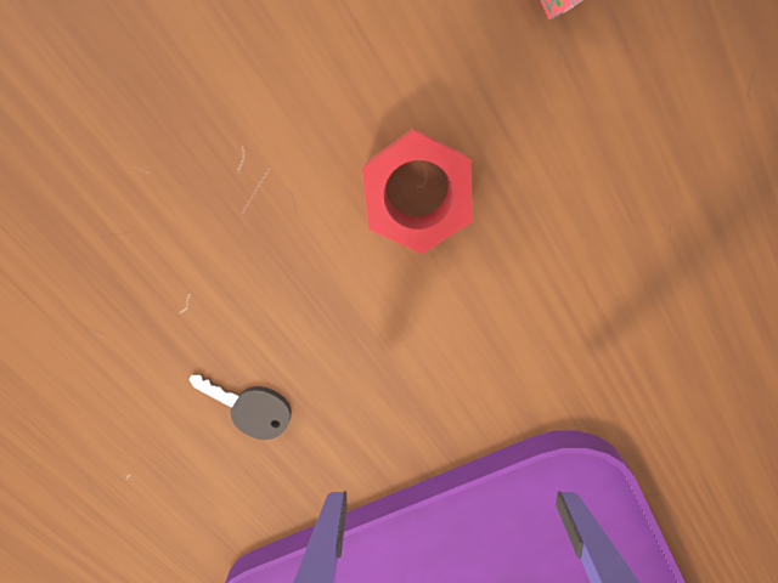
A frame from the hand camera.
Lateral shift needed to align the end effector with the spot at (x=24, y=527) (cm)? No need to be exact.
Estimate: 19 centimetres left.
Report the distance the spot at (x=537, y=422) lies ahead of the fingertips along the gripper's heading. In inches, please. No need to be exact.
Approx. 2 inches.
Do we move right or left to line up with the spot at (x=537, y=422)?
It's right for the spot at (x=537, y=422).
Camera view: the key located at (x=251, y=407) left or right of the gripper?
Looks like left.
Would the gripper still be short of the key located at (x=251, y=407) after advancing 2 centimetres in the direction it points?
Yes
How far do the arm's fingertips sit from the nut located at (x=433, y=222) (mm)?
That's about 88 millimetres.
